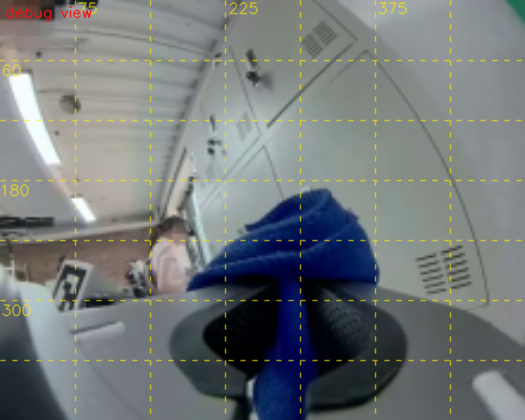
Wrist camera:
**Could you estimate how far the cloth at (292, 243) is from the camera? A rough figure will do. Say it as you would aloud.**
Nine centimetres.

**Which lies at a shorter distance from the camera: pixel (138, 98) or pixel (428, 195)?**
Pixel (428, 195).

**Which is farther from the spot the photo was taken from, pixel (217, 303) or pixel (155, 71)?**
Pixel (155, 71).

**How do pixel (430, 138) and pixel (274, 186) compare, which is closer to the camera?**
Pixel (430, 138).

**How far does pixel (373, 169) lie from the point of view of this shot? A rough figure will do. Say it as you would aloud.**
Twenty-three centimetres.

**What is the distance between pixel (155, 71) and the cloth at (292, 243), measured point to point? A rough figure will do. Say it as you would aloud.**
Two hundred thirteen centimetres.

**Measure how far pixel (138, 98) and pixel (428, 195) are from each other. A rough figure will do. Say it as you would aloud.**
Two hundred forty centimetres.

